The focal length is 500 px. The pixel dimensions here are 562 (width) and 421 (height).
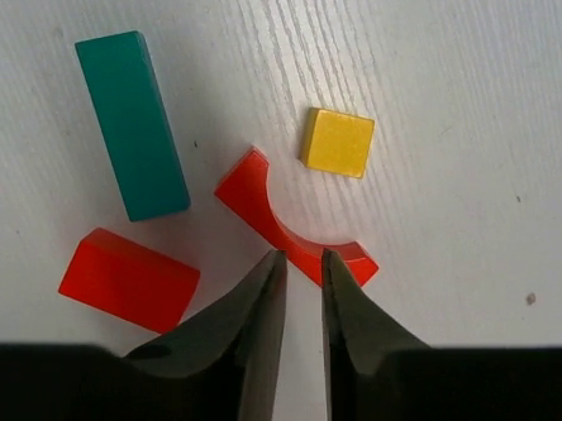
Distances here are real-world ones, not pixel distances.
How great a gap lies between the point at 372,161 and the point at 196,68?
88 millimetres

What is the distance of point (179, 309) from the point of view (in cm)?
21.4

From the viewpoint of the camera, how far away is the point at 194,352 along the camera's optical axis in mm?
77

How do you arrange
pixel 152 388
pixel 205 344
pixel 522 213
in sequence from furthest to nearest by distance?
pixel 522 213 > pixel 205 344 > pixel 152 388

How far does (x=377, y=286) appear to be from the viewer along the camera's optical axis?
0.24m

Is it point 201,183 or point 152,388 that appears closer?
point 152,388

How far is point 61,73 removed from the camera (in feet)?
0.70

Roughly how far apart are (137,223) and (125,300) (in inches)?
1.42

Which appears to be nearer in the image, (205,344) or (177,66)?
(205,344)

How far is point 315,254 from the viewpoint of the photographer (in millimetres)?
224

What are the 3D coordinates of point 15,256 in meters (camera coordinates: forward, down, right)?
(0.229, 0.020, -0.117)

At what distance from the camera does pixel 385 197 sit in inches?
9.19

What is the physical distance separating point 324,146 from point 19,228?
0.454 feet

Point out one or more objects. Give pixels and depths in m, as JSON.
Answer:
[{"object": "red arch", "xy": [253, 197], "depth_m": 0.217}]

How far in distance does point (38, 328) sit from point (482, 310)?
216 mm

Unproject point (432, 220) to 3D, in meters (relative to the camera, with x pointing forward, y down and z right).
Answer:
(0.237, 0.005, 0.074)

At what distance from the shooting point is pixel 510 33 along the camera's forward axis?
220 mm

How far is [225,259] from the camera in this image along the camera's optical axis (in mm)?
235
